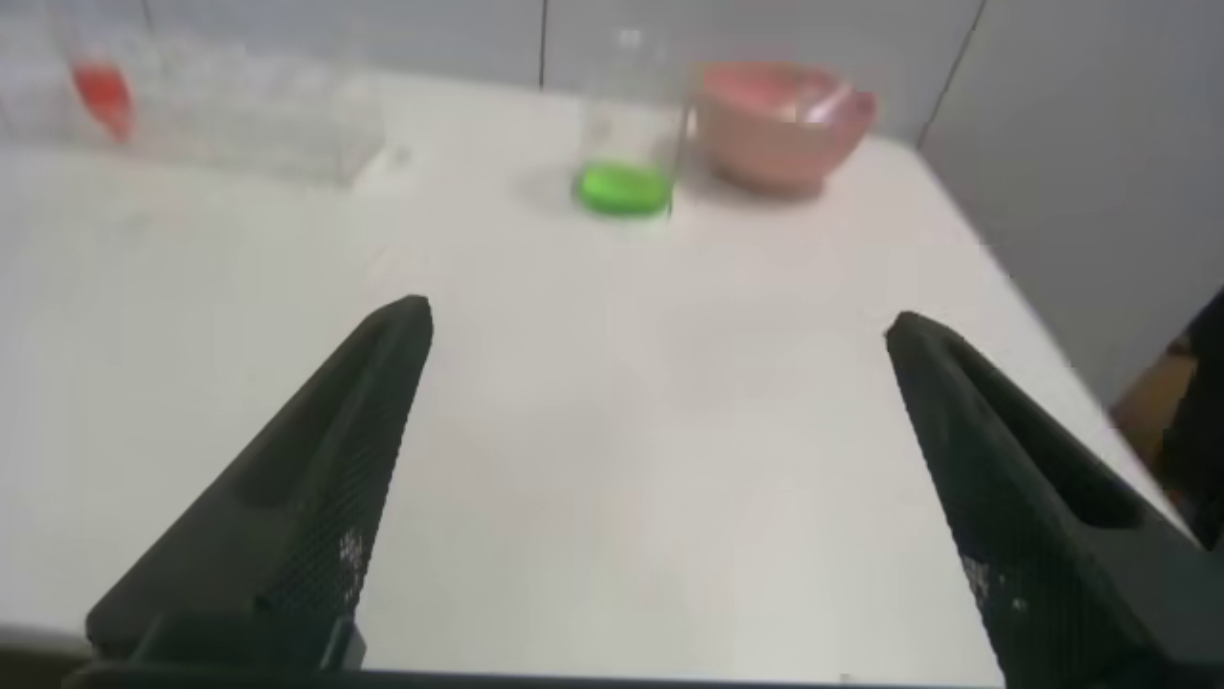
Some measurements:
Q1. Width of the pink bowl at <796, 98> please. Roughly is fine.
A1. 13 cm

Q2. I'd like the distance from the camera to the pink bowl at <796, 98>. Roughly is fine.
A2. 55 cm

